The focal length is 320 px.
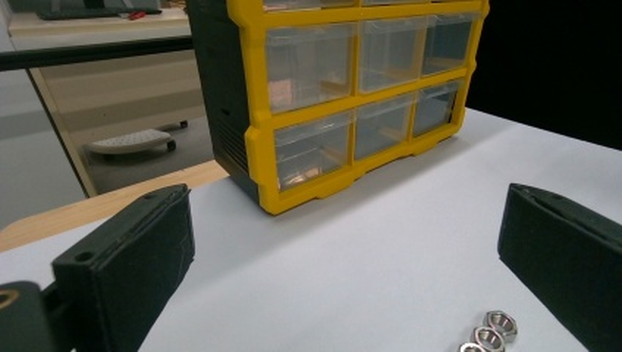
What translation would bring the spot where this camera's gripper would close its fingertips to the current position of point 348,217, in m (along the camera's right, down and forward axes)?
(0.034, 0.042, 0.262)

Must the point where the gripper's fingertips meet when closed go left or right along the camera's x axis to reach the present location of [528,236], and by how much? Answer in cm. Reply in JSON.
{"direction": "right", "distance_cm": 4.4}

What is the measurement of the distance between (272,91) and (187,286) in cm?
20.0

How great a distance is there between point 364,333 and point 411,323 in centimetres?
4.1

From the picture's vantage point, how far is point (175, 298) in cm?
28.1

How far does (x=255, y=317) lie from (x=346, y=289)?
8.4 cm

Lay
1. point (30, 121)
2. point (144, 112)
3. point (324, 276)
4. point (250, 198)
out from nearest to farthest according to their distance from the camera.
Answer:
point (324, 276)
point (250, 198)
point (30, 121)
point (144, 112)

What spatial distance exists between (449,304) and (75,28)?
1.308 m

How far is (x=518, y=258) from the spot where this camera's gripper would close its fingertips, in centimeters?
5.6

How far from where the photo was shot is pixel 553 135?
0.562m

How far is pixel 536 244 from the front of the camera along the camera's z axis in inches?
3.02

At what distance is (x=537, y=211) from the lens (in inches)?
2.97

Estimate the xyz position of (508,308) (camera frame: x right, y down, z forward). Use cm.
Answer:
(16.8, 11.4, 27.1)

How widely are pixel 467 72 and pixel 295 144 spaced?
1.072 ft

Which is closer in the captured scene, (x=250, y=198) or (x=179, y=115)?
(x=250, y=198)

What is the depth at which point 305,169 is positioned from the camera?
15.29 inches

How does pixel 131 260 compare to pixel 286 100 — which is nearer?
pixel 131 260

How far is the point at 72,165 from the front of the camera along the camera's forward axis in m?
1.213

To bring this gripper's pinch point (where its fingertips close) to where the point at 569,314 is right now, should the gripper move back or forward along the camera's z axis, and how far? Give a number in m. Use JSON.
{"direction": "back", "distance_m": 0.044}

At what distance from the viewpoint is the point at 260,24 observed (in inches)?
10.46

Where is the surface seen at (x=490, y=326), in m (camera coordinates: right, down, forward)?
(0.141, 0.119, 0.249)

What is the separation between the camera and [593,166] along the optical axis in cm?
46.8

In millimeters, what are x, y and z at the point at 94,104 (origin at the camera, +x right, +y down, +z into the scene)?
(-815, -268, 1185)

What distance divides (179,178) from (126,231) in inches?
17.96

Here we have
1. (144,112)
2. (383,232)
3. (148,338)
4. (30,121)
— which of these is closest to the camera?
(148,338)

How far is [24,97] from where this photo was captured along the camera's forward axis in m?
1.037

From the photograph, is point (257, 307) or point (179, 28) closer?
point (257, 307)
